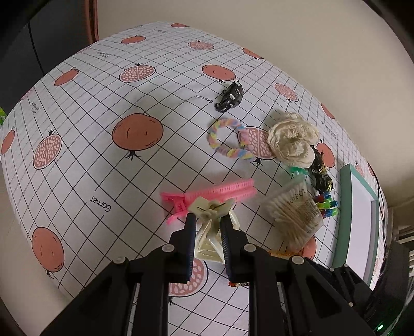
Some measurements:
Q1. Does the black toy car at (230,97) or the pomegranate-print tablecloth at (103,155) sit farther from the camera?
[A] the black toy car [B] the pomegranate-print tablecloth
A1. [A] the black toy car

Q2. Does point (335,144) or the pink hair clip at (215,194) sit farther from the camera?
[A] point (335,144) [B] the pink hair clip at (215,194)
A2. [A] point (335,144)

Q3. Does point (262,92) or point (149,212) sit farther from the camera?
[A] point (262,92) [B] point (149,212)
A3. [A] point (262,92)

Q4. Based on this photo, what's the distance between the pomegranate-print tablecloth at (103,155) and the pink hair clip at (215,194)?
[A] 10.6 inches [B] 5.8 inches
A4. [B] 5.8 inches

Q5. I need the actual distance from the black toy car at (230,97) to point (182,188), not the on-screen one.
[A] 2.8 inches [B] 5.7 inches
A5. [B] 5.7 inches

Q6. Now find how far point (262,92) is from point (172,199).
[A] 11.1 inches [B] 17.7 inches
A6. [A] 11.1 inches

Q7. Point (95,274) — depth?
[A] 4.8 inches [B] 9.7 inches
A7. [A] 4.8 inches

